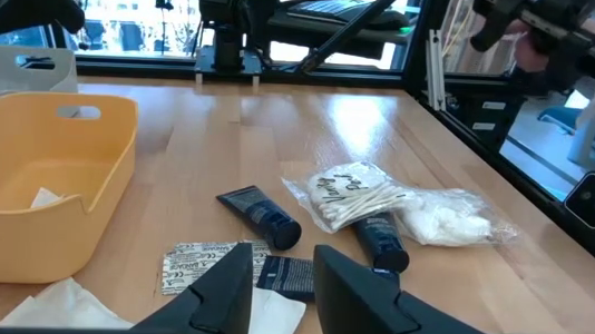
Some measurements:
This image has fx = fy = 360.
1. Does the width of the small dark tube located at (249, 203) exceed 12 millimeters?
yep
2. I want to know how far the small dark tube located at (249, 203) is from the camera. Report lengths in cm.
34.2 centimeters
